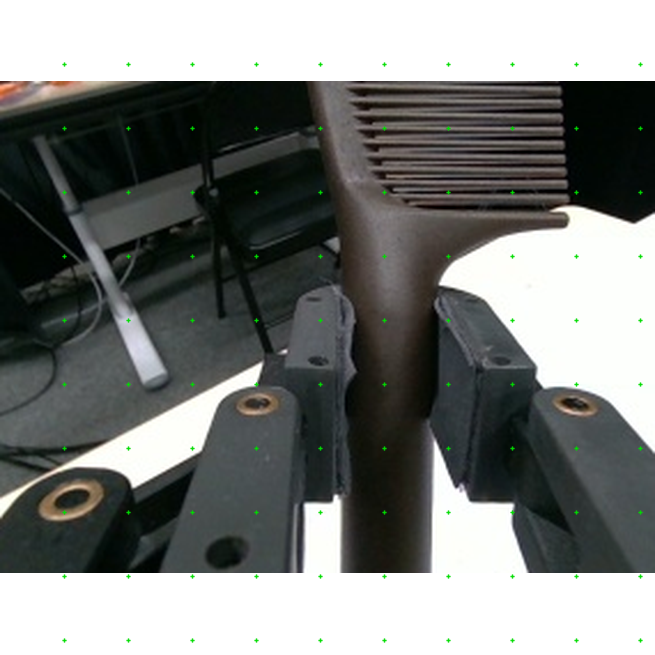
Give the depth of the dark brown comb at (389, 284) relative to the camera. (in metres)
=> Approx. 0.099 m
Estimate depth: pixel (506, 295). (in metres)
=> Approx. 0.413 m
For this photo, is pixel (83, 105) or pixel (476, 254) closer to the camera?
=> Pixel (476, 254)
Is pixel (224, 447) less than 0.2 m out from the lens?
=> Yep
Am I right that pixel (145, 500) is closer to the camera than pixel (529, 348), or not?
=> Yep
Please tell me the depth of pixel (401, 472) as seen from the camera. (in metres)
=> Approx. 0.101 m
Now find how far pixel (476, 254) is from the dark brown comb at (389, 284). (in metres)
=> Approx. 0.407 m
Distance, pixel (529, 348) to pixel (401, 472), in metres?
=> Approx. 0.286 m
